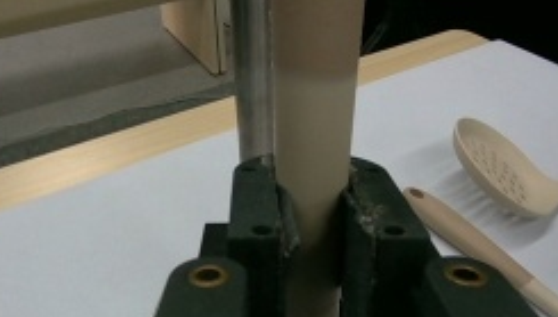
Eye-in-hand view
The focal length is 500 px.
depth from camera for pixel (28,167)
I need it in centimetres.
49.4 cm
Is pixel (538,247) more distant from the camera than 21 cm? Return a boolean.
true
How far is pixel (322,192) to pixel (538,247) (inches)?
14.1 in
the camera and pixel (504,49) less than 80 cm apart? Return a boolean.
true
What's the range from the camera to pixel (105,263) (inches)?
14.5 in
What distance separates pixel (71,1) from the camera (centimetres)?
155.6 cm
